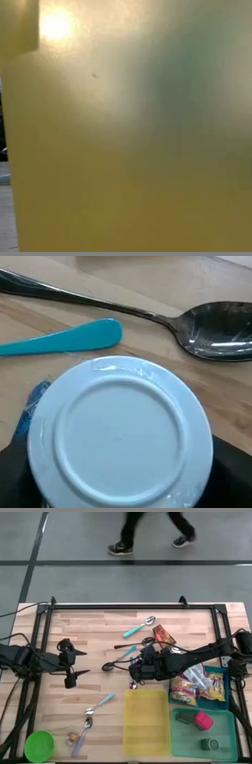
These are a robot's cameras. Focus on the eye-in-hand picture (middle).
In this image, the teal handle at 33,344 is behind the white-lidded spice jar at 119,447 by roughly 4.9 in.
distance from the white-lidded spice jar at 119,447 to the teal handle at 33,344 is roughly 5.6 in
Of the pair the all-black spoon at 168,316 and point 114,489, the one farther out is the all-black spoon at 168,316.
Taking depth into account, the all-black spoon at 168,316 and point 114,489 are 6.6 in apart.
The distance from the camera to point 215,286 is 9.2 in.
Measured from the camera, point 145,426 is 3.1 in away.
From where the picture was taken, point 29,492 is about 3.0 in away.
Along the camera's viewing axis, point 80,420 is 3.1 in out.
